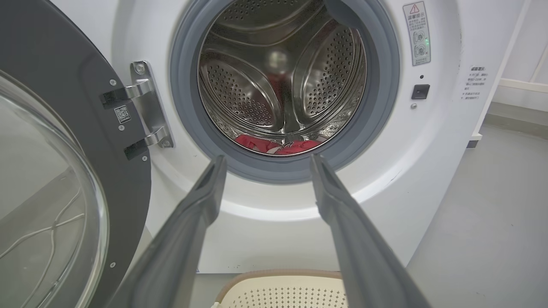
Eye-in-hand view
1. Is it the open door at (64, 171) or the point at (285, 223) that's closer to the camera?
Looks like the open door at (64, 171).
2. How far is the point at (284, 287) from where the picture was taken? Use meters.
Maybe 0.444 m.
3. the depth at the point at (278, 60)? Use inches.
Its depth is about 25.5 in.
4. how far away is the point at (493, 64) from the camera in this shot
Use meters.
That's 0.275 m.
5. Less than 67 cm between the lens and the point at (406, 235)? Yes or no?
yes
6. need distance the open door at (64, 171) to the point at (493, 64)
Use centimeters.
Roughly 53.8 cm.
